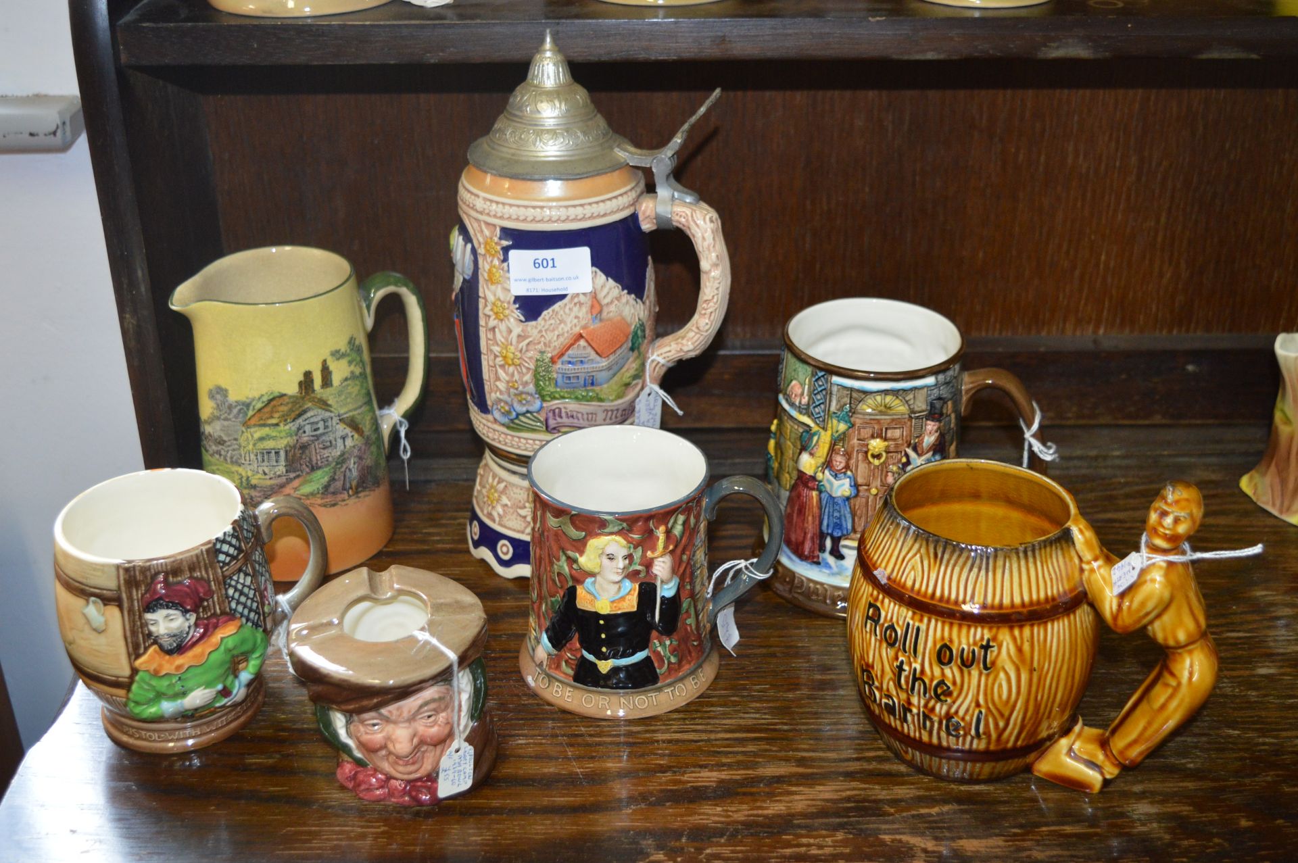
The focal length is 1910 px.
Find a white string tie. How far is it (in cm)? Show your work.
Pixel: (453, 680)
Opposite edges: (426, 623), (462, 745)
Apparent size = sqrt((462 - 426)^2 + (745 - 623)^2) = 127 px
True size ≈ 5.1 cm
Distance from the camera = focal length * true size / apparent size = 1910 * 5.1 / 127 = 76.7 cm
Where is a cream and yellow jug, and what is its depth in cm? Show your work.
Pixel: (300, 390)
Opposite edges: (266, 249), (344, 569)
Apparent size = sqrt((344 - 266)^2 + (569 - 249)^2) = 329 px
True size ≈ 15.4 cm
Distance from the camera = focal length * true size / apparent size = 1910 * 15.4 / 329 = 89.4 cm
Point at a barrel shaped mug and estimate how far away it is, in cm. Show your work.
Pixel: (970, 618)
Opposite edges: (967, 779), (973, 462)
Apparent size = sqrt((973 - 967)^2 + (779 - 462)^2) = 317 px
True size ≈ 12.7 cm
Distance from the camera = focal length * true size / apparent size = 1910 * 12.7 / 317 = 76.5 cm
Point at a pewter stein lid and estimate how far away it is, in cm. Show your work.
Pixel: (548, 129)
Opposite edges: (469, 157), (599, 112)
Apparent size = sqrt((599 - 469)^2 + (157 - 112)^2) = 138 px
True size ≈ 6.2 cm
Distance from the camera = focal length * true size / apparent size = 1910 * 6.2 / 138 = 85.8 cm
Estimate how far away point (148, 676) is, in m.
0.790
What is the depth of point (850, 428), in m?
0.858
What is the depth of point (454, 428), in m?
1.042
